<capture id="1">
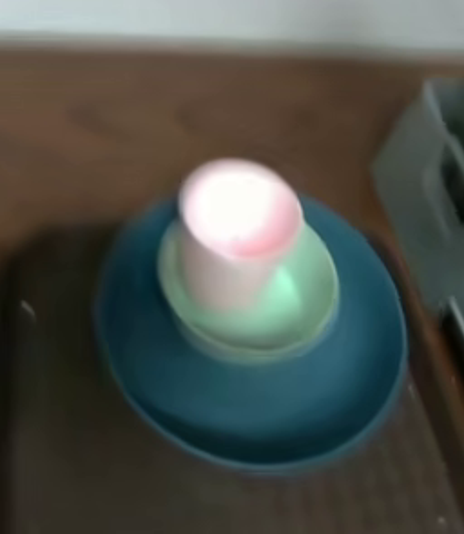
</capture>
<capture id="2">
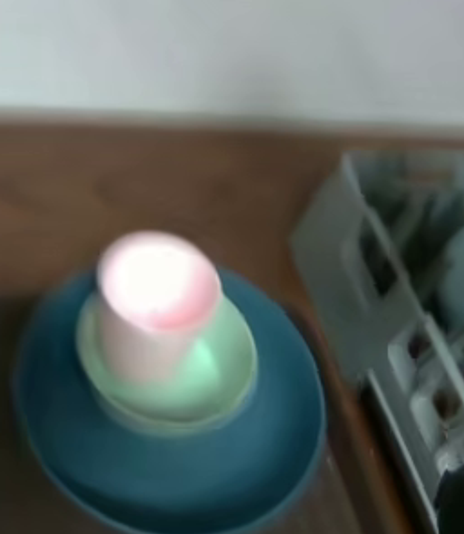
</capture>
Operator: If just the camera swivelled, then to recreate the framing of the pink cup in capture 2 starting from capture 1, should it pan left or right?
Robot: right
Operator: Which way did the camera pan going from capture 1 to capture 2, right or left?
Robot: right
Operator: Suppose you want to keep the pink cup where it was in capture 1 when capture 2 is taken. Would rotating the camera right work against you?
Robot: yes
